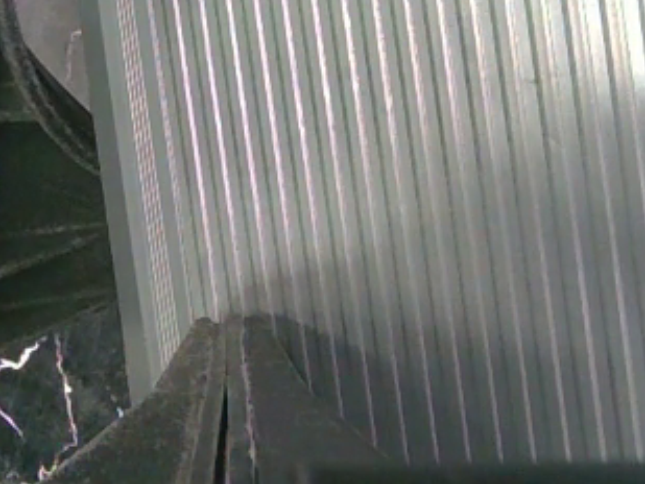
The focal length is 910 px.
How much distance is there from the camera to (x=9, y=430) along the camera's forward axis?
0.304 meters

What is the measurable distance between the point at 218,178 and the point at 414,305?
39 millimetres

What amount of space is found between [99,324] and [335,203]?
0.525ft

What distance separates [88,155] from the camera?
18.8 centimetres

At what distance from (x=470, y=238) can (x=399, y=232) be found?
0.036ft

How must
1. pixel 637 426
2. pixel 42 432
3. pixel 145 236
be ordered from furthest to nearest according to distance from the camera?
pixel 42 432 > pixel 145 236 > pixel 637 426

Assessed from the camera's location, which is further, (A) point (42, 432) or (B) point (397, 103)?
(A) point (42, 432)

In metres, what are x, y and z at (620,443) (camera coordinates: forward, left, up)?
(0.139, -0.044, -0.030)

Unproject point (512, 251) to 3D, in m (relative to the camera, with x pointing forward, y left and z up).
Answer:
(0.140, -0.028, -0.001)

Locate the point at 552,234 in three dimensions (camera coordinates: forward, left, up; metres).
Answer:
(0.138, -0.034, 0.001)

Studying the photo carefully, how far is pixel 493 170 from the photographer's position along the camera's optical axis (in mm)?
139

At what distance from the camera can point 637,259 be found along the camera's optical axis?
0.134 m

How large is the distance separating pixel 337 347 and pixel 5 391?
0.192 m

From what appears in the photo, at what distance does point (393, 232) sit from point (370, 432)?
0.033 meters

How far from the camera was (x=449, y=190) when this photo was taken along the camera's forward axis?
0.141 meters

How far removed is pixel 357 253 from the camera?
14.7 centimetres

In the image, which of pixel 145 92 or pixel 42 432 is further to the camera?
pixel 42 432

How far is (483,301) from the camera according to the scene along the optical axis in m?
0.142

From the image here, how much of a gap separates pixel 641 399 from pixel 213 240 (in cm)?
7.2

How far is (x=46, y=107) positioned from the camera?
172 mm

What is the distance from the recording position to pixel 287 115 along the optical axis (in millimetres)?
148

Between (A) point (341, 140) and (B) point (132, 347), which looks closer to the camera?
(A) point (341, 140)

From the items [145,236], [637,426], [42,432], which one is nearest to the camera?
[637,426]
